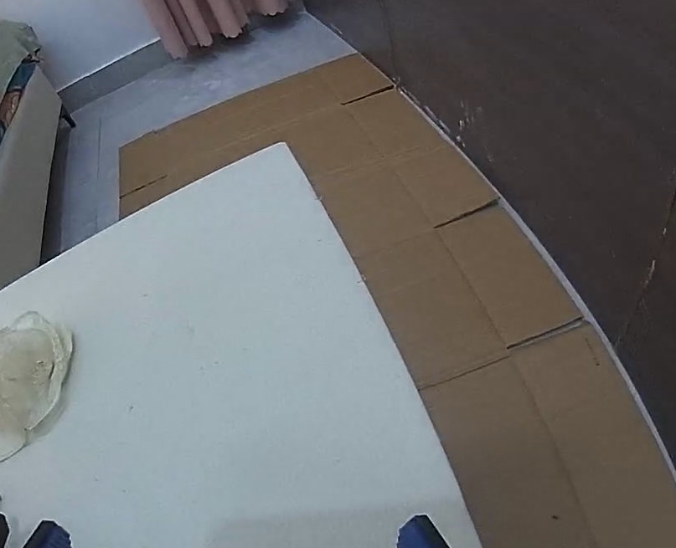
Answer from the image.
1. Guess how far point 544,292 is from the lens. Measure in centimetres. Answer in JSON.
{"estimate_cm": 71.5}
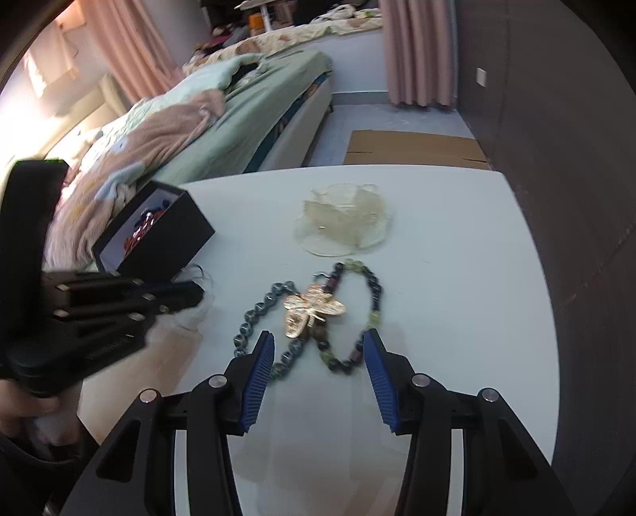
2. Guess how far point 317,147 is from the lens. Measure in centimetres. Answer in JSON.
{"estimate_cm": 112.6}
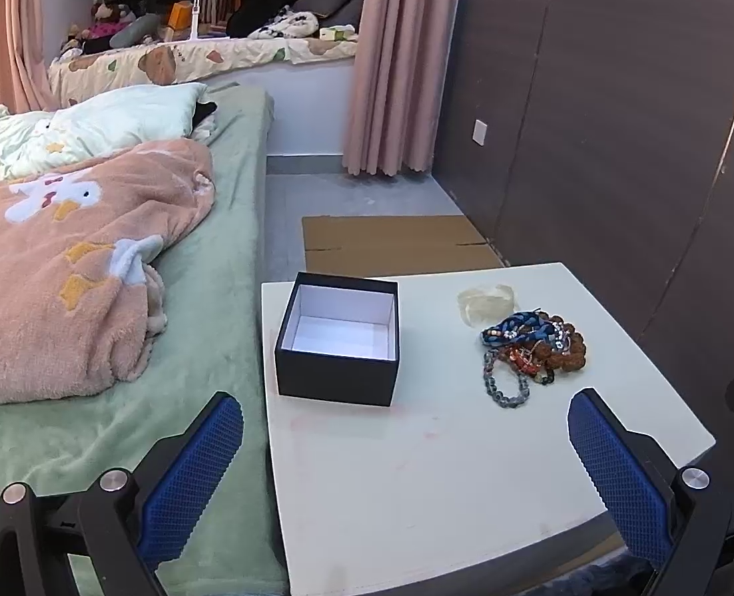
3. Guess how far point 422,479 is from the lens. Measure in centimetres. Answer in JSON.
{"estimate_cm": 31.1}
